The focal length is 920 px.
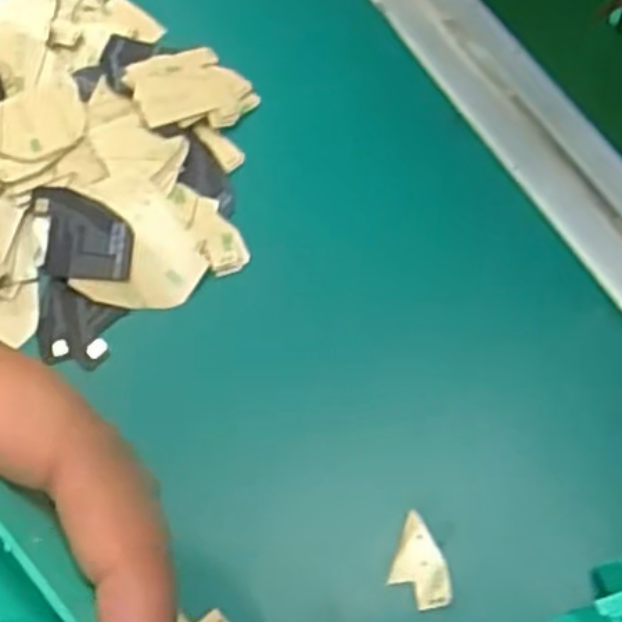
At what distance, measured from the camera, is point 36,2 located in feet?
1.18

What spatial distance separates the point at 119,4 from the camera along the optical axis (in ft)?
1.18

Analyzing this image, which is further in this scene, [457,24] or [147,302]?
[457,24]

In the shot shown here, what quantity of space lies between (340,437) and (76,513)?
20.6 cm

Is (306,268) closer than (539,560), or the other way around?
(539,560)

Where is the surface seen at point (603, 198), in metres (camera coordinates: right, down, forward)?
(0.104, -0.040, 0.326)

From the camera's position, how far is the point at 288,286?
0.37 meters

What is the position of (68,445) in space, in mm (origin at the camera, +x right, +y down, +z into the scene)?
(-43, 24, 166)

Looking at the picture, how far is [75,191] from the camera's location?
0.32m

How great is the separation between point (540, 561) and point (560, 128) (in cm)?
15.5

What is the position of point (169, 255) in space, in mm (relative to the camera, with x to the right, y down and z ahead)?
(-48, -19, 311)

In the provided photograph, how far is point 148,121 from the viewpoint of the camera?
32.9cm

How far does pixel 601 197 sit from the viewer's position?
1.073ft

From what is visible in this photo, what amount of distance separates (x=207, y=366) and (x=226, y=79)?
115mm

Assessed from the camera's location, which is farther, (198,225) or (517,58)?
(517,58)

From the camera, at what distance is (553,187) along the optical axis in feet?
1.07

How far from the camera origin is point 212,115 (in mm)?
334

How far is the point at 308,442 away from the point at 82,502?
0.675 ft

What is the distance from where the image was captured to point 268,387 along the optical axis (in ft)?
1.22

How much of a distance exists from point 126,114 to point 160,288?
0.07 meters

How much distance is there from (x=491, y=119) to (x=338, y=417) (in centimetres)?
12.8
